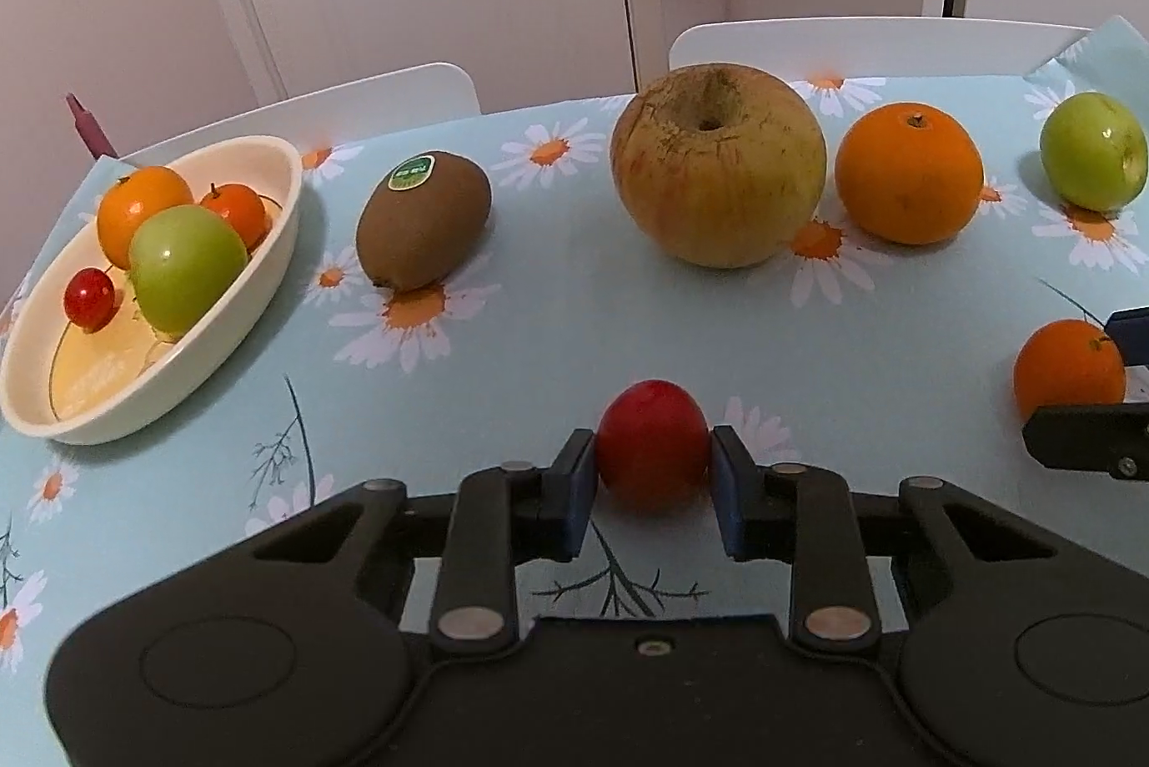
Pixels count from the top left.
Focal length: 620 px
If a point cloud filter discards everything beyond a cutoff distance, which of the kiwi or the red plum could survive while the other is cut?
the red plum
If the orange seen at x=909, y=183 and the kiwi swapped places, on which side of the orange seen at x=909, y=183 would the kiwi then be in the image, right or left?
right
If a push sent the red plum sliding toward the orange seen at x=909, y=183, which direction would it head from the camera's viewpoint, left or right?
right
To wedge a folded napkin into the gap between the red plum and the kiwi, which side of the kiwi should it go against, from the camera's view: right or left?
right
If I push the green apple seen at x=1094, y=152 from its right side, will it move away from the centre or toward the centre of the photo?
toward the centre
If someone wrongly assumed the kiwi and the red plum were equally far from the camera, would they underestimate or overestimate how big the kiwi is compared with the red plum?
underestimate
